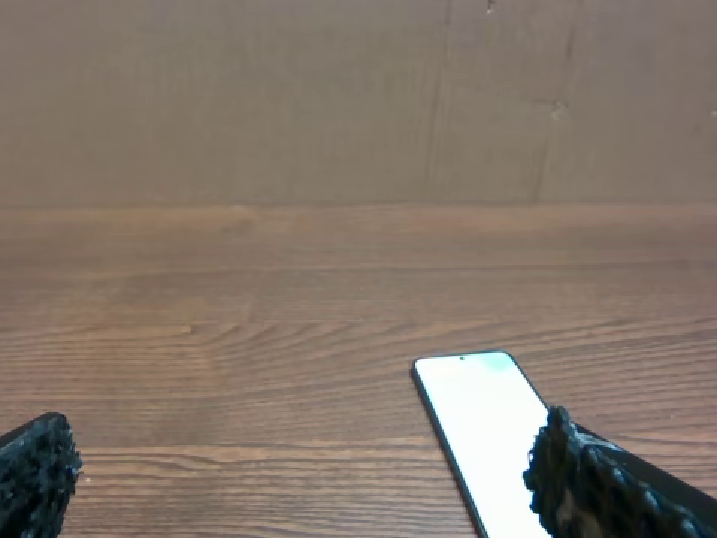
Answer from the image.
What's the distance to the brown cardboard wall @ column 284, row 96 from the camera position? No need to be exact.

55 centimetres.

Distance from camera: which is greater, the point at column 148, row 75 or the point at column 184, row 505?

The point at column 148, row 75 is deeper.

Please tell me the depth of the point at column 217, row 169 as seen from the camera. No need to be exact.

It's 58 centimetres away.

If I drew a straight line from the point at column 217, row 169 to the point at column 608, row 353, how long would it be? No need to be exact.

I'd say 45 centimetres.

What's the distance between the brown cardboard wall @ column 284, row 96 and the point at column 148, row 75? No need to be exact.

Somewhere around 15 centimetres.

